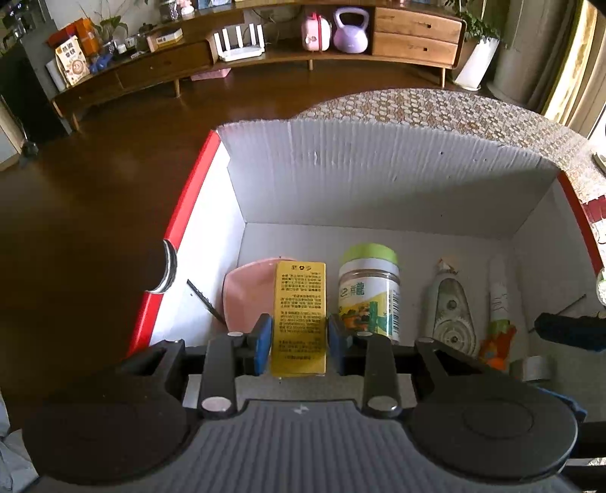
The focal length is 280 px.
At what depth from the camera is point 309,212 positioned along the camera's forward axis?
24.5 cm

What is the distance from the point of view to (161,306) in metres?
0.122

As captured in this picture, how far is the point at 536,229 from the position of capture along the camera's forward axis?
0.619 ft

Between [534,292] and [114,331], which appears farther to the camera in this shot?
[114,331]

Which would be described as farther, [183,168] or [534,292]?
[183,168]

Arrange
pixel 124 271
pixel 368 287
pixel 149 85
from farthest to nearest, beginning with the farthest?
1. pixel 149 85
2. pixel 124 271
3. pixel 368 287

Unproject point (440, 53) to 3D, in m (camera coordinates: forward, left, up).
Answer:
(1.123, -0.762, 1.086)

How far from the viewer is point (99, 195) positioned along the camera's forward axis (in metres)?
1.053

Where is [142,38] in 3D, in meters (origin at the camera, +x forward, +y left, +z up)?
(1.020, 0.853, 1.155)

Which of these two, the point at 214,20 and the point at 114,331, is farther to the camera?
the point at 214,20

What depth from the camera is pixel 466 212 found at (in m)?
0.215

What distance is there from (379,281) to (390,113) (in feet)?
0.946

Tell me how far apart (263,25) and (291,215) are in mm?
1671

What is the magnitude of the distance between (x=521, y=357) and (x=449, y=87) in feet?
5.646

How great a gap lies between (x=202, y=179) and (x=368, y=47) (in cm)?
152.4

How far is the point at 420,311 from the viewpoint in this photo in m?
0.210

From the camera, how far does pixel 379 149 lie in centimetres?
18.2

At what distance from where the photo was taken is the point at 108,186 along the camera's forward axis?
1073 mm

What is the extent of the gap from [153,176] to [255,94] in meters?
0.682

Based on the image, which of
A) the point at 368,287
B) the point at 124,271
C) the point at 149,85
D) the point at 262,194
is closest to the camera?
the point at 368,287

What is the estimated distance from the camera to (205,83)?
1437mm

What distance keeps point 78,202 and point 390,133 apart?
1.440 meters

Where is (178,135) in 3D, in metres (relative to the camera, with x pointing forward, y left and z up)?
(1.194, 0.586, 0.563)
